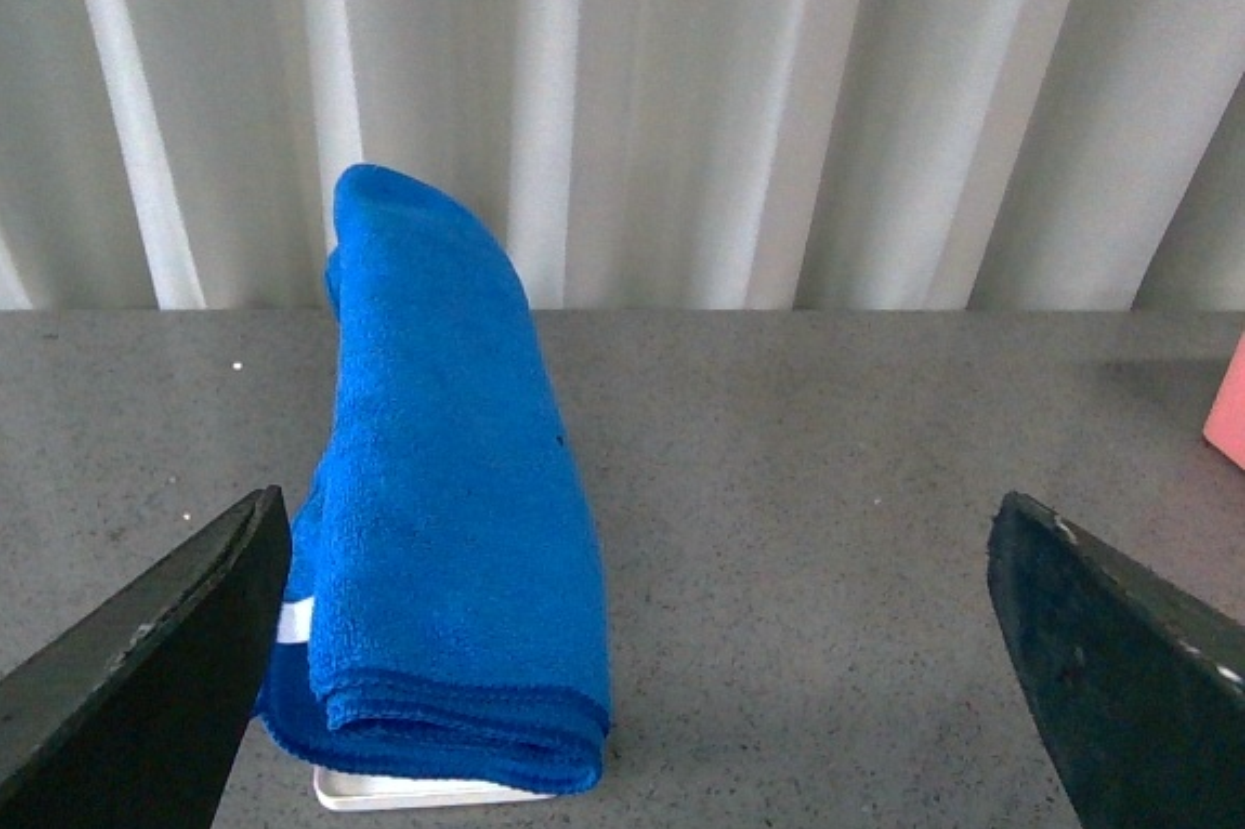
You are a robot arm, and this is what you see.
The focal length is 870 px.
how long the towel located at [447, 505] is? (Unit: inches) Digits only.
11.0
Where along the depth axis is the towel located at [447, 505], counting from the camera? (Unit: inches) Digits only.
12.7
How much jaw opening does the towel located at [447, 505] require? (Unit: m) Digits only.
0.111
